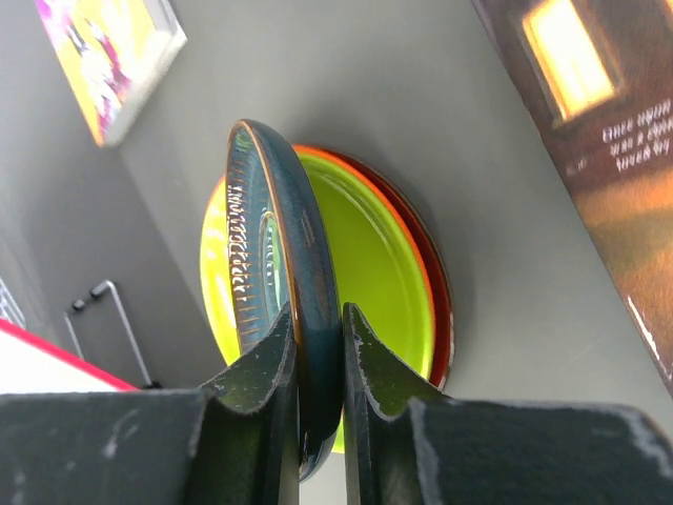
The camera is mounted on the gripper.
Prompt: how far away is the lime-yellow plate seen at (372, 254) from the camera in this shot
A: 0.042 meters
B: 0.173 meters
C: 0.085 meters
Response: B

Prompt: how far away is pixel (471, 241) from the camera in this shot
A: 0.174 meters
B: 0.088 meters
Response: A

Prompt: how far away is the dark book seen at (598, 159) from the camera in this shot
A: 0.186 meters
B: 0.267 meters
C: 0.129 meters
D: 0.090 meters
Response: C

Prompt: how far away is pixel (663, 214) from the camera in this shot
A: 0.086 meters
B: 0.122 meters
Response: B

Prompt: how far away is pixel (20, 32) from the camera in this shot
A: 0.392 meters
B: 0.668 meters
C: 1.139 meters
D: 1.941 meters
Response: A

